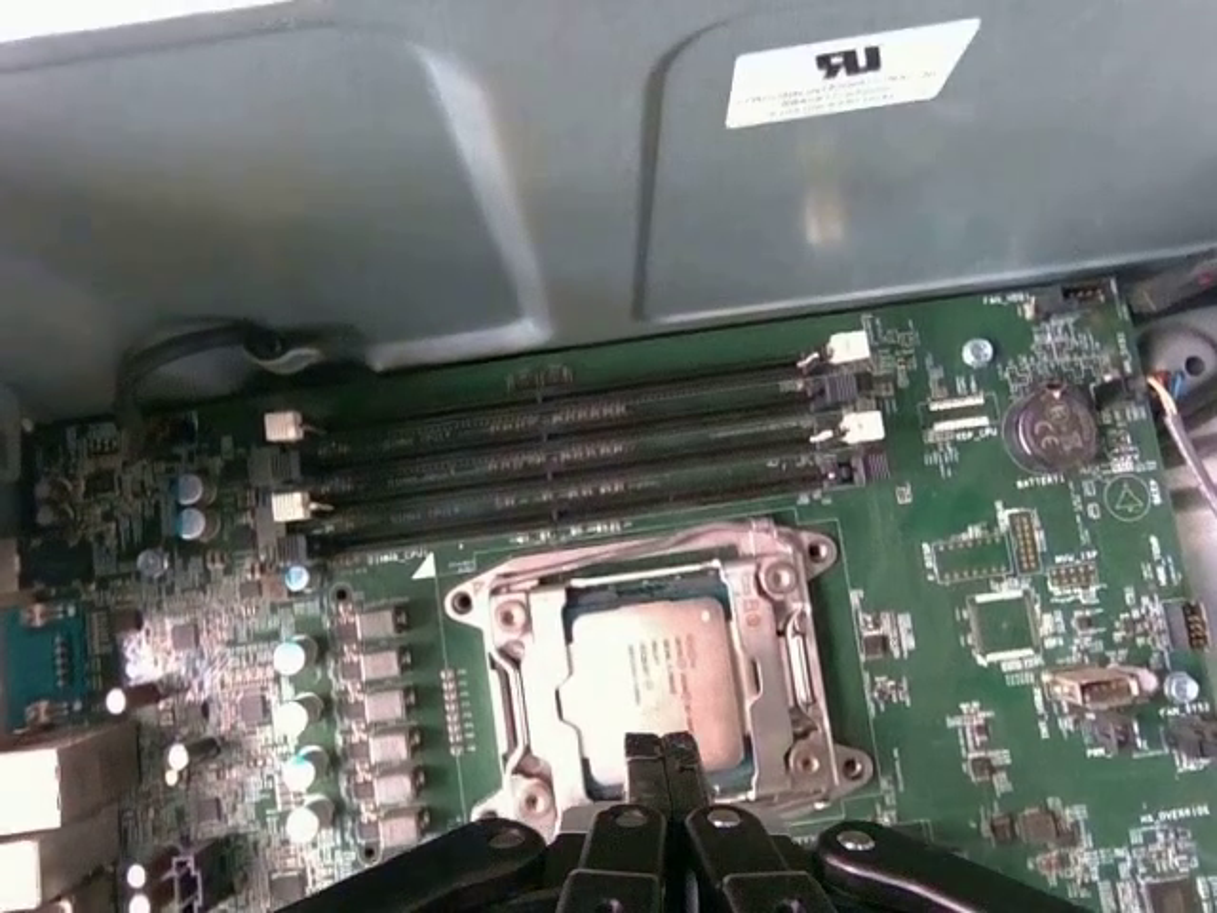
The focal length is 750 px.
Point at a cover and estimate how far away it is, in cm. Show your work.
Position in the image: (772, 655)
Edges: (492, 704), (816, 655)
Size in pixels = √((816 - 492)² + (704 - 655)²) = 328 px
Physical size ≈ 8.3 cm
Distance = focal length × physical size / size in pixels = 750 × 8.3 / 328 = 19.0 cm
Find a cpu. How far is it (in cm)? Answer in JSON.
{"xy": [651, 676], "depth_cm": 18.7}
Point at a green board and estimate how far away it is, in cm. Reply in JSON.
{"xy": [987, 554], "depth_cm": 19.8}
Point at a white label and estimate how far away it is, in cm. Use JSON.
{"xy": [854, 75], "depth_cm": 9.8}
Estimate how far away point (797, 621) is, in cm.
19.0
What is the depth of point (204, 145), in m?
0.101
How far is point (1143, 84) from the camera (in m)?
0.111
